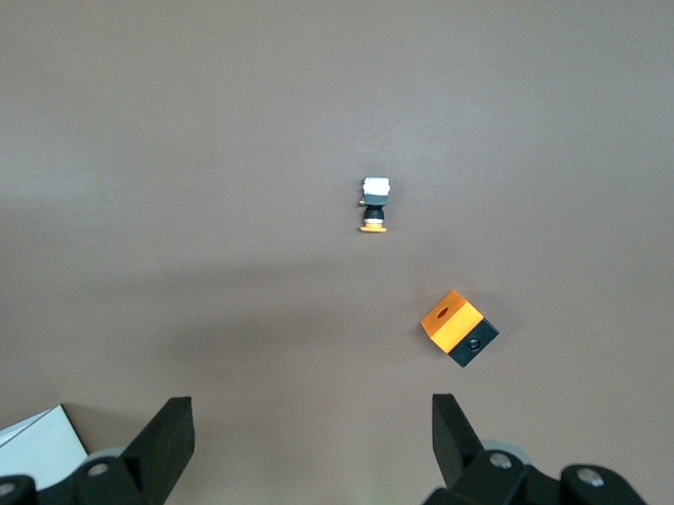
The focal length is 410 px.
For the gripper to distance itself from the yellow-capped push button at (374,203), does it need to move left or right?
left
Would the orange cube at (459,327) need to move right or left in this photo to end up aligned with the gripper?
left
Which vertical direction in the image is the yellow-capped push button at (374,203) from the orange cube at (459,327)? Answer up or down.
up
